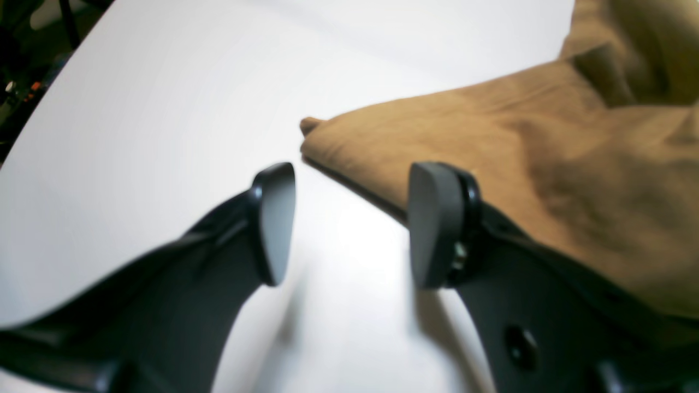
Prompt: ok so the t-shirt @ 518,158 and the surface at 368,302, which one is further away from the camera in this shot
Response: the t-shirt @ 518,158

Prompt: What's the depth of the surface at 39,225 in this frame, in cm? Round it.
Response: 21 cm

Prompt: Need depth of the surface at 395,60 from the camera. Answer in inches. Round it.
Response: 9 in

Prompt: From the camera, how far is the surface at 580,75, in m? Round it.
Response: 0.18 m

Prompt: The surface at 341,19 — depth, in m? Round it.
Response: 0.27 m

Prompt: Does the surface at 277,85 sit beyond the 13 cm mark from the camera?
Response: yes

